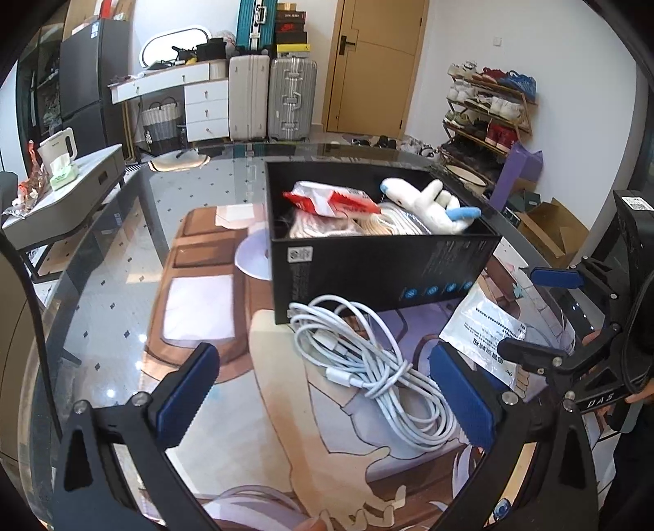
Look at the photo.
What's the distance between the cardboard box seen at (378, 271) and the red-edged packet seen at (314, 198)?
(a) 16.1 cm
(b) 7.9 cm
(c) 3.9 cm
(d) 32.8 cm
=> (b) 7.9 cm
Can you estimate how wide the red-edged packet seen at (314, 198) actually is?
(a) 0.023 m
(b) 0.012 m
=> (a) 0.023 m
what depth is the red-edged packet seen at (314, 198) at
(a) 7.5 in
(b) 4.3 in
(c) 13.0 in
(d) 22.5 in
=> (a) 7.5 in
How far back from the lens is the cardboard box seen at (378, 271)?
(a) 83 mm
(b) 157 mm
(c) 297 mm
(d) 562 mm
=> (b) 157 mm
